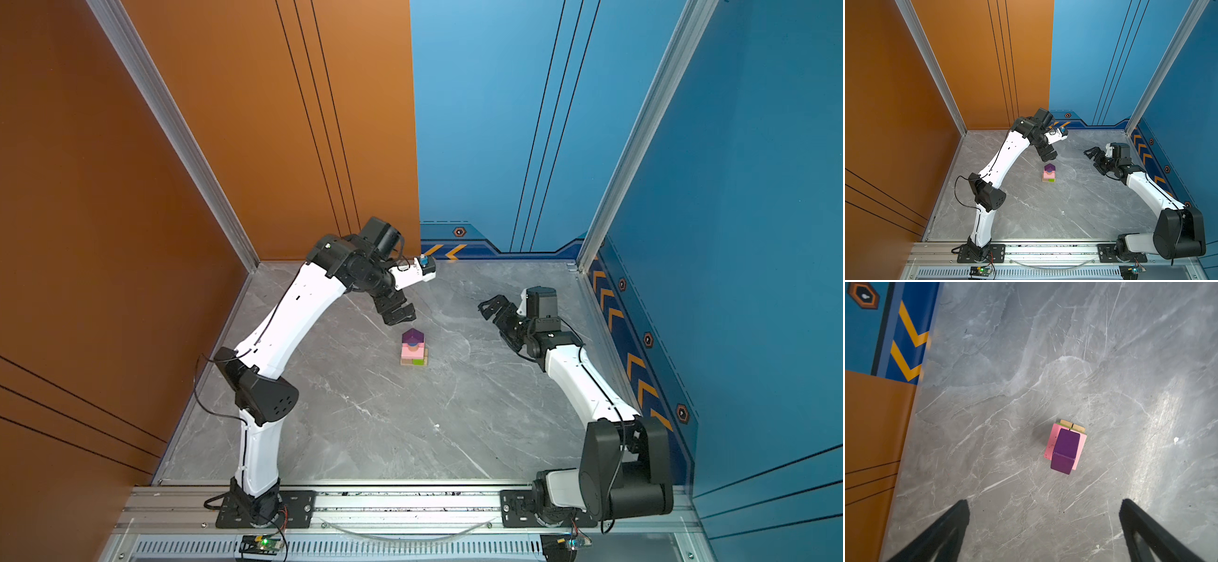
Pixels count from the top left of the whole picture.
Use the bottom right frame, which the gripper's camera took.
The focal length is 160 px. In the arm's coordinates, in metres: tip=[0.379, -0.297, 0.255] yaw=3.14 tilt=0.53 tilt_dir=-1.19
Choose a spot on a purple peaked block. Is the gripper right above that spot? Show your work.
Purple peaked block: at (1065, 449)
Where the gripper would land: (1061, 462)
Gap right in the image: about 0.004 m
Gap up in the image: about 0.017 m
Image right, in the arm's axes = (cos(yaw), sin(yaw)) = (cos(3.14), sin(3.14)) = (-1.000, 0.002)
Image up, in the arm's axes = (-sin(yaw), cos(yaw)) = (-0.002, -1.000)
Move = gap right * image right + gap up * image up = 0.004 * (-1.000, 0.002) + 0.017 * (-0.002, -1.000) = (-0.004, -0.017) m
New position = tip + move = (0.379, -0.297) + (-0.004, -0.017) = (0.375, -0.314) m
Distance to move = sqrt((-0.004)^2 + (-0.017)^2) = 0.017 m
Lined up (within 0.02 m)? 0.017 < 0.02, so yes
